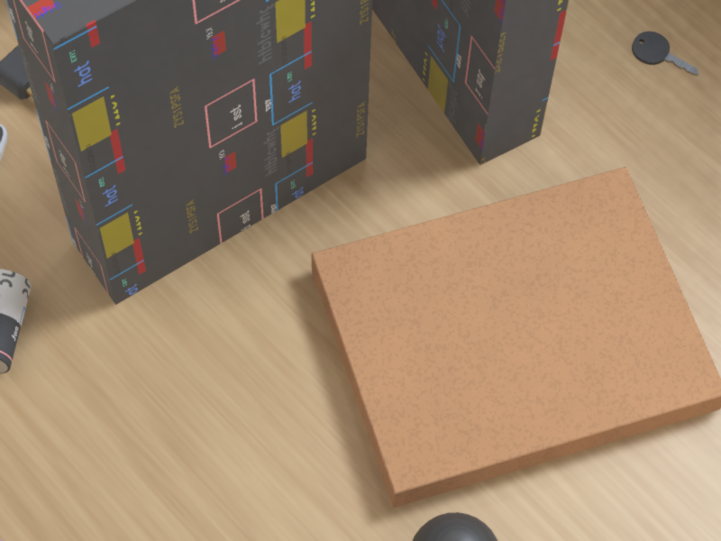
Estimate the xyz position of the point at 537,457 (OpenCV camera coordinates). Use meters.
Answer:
(0.112, 0.119, 1.115)

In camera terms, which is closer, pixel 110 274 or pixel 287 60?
pixel 287 60

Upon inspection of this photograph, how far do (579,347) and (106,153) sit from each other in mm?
334

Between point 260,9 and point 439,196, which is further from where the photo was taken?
point 439,196

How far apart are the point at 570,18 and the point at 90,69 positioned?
1.524 ft

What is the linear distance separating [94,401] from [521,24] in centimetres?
36.6

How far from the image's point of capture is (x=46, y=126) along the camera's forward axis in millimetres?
1042

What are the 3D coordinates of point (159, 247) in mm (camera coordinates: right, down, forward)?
(-131, -15, 1146)

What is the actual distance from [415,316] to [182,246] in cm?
16.2

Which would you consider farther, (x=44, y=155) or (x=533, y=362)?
(x=44, y=155)

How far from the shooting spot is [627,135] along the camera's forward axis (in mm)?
1241

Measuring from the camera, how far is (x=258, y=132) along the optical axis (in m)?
1.104

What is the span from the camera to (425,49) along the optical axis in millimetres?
1219

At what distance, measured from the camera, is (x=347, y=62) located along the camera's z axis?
1102mm

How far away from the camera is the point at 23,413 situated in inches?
44.79

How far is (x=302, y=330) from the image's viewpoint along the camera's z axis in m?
1.168

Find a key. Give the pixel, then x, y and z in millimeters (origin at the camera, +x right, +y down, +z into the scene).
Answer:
(657,51), at (215, -158, 1269)

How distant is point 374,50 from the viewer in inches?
49.98
